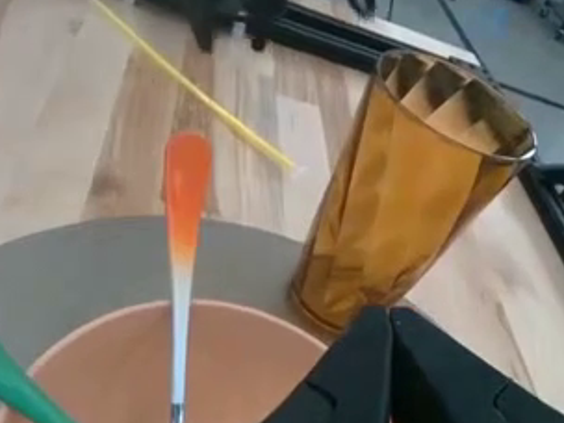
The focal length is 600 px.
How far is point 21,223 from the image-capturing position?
0.36 metres

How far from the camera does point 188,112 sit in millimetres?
501

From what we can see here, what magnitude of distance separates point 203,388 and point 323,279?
0.331ft

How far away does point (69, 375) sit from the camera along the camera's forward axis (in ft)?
0.80

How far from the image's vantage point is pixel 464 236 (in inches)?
20.50

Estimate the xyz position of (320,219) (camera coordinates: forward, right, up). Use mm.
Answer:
(349, 23, -5)

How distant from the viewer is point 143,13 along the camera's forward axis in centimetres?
60.0

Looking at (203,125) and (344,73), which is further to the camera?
(344,73)

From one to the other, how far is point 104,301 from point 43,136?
0.15 meters

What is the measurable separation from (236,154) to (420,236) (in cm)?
21.1

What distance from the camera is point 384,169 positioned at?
293 mm

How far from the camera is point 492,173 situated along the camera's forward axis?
0.28 metres

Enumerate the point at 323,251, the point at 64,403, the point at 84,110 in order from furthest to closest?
the point at 84,110, the point at 323,251, the point at 64,403

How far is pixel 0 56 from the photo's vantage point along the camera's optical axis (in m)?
0.47

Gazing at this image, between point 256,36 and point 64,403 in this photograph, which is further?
point 256,36

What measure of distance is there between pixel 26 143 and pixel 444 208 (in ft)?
0.91

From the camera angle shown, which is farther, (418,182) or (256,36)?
(256,36)

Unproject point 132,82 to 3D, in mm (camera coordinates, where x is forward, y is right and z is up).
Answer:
(506, -120, 105)

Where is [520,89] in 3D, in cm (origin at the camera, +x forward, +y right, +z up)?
(365.4, 148.2, 75.5)

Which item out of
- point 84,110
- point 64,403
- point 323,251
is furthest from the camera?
point 84,110

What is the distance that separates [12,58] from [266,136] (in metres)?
0.20

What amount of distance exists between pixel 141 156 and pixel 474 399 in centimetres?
39.8

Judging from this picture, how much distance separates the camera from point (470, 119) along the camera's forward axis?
0.34m
